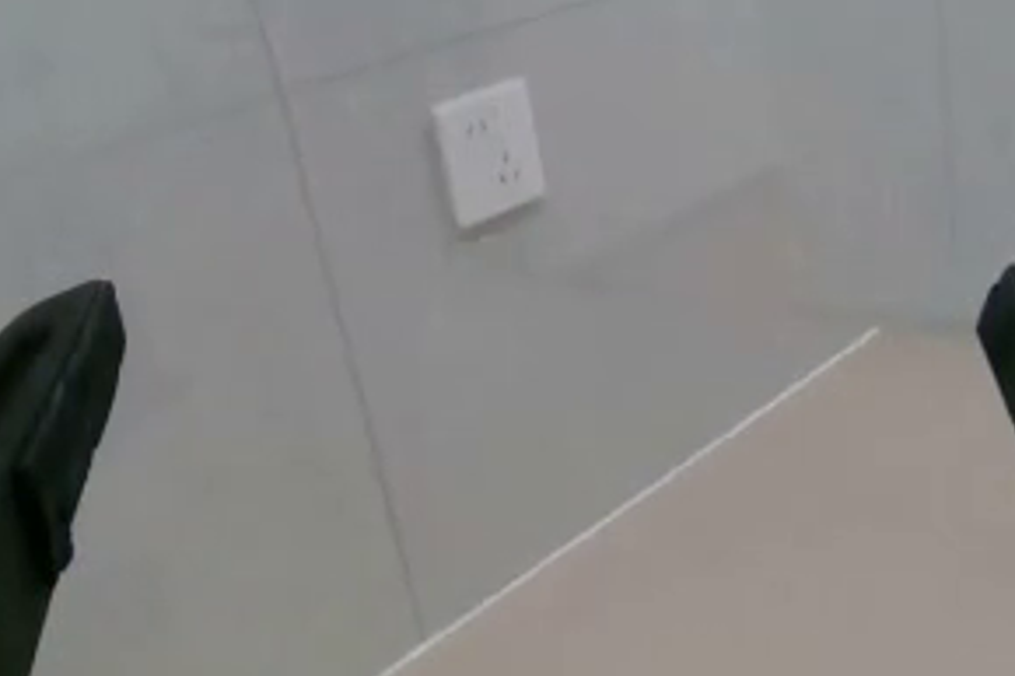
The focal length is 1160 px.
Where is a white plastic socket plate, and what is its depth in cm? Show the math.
Pixel: (488, 127)
Edge pixels: (478, 94), (502, 214)
Span in pixels = √((502 − 478)² + (214 − 94)²) = 122 px
Real span ≈ 8.3 cm
Depth = focal length × real span ÷ span in pixels = 1160 × 8.3 ÷ 122 = 78.9 cm
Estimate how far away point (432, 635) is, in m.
0.816
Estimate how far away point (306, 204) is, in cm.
69.8
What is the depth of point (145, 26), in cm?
61.5
